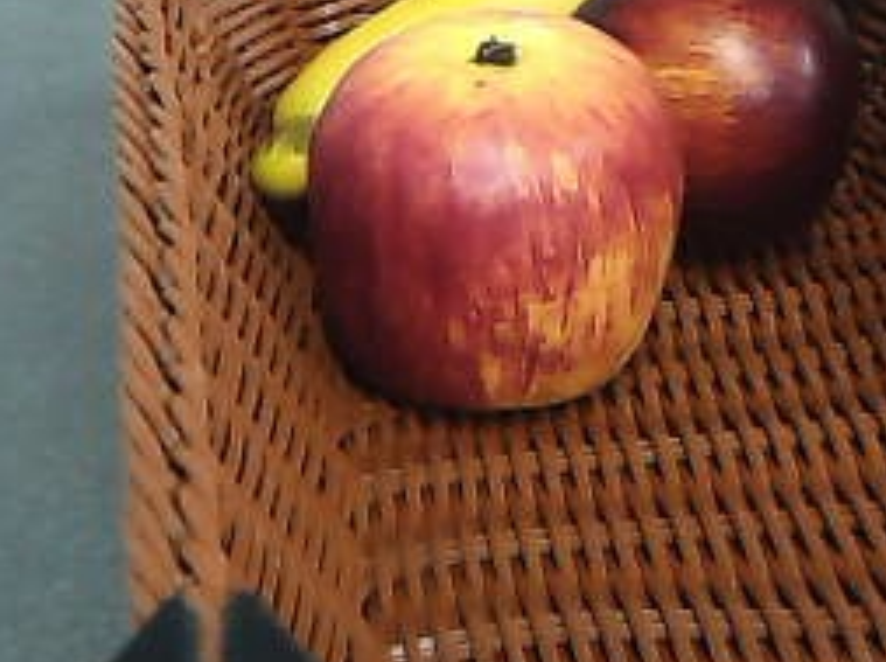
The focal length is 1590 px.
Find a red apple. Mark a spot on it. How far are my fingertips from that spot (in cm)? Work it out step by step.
Where the fingertips would meet: at (224, 643), depth ≈ 12.3 cm
Red apple: at (492, 155), depth ≈ 27.1 cm
Ahead = object depth - fingertip depth = 27.1 - 12.3 = 14.8 cm
Right of the fingertips ≈ 4.7 cm
Down from the fingertips ≈ -4.8 cm
Distance = √(ahead² + right² + down²) = √(14.8² + 4.7² + (-4.8)²) = 16.3 cm
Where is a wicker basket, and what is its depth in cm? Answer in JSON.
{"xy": [873, 625], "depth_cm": 25.5}
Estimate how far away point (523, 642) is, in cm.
25.9
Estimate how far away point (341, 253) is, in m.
0.29
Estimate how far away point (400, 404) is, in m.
0.31
